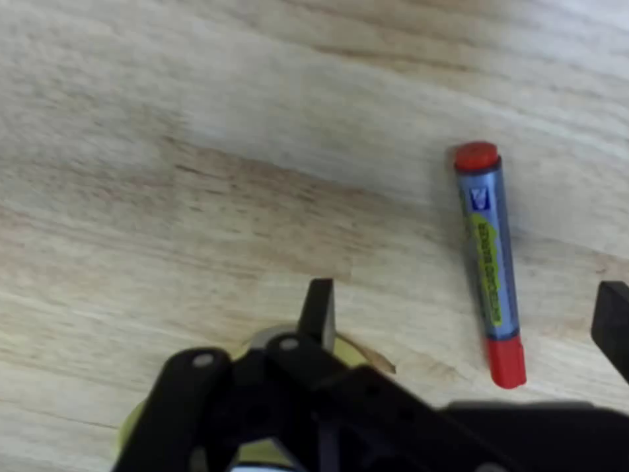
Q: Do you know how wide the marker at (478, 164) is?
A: It measures about 1.7 centimeters.
